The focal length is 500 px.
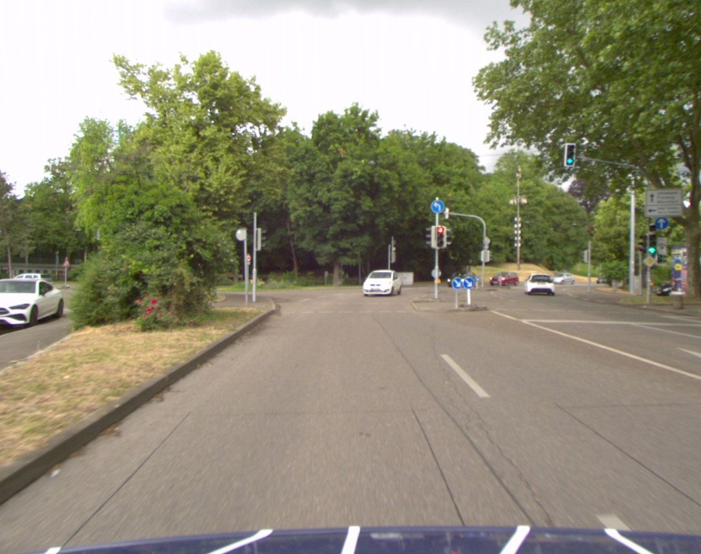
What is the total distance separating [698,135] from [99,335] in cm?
2742

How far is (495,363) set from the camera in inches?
341

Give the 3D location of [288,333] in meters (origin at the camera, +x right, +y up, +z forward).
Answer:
(-1.64, -1.49, 13.24)

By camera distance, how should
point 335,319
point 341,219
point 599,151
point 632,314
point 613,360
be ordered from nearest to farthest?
1. point 613,360
2. point 335,319
3. point 632,314
4. point 599,151
5. point 341,219

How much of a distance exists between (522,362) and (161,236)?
27.6 ft

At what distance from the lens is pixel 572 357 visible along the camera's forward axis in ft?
29.5

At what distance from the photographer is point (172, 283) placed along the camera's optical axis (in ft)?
37.5

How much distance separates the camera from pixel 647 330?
1326cm

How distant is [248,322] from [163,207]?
4121mm

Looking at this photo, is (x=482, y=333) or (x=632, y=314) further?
(x=632, y=314)

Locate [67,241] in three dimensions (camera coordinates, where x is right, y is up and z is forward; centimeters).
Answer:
(-3995, 501, 7124)

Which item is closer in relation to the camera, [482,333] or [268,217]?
[482,333]

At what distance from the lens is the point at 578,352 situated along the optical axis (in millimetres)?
9414

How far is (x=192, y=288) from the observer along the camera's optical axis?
45.1ft

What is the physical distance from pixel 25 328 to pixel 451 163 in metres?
50.7

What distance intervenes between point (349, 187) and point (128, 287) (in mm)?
32644

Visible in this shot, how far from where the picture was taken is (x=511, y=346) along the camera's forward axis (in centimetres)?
1040

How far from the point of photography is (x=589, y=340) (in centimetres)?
1113

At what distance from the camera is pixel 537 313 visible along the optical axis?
17894 mm

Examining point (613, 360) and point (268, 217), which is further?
point (268, 217)

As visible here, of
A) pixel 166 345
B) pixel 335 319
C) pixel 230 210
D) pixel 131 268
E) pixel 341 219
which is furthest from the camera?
pixel 341 219

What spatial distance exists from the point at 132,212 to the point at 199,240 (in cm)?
177

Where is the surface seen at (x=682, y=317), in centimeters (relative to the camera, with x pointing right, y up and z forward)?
(1189, -146, 1781)
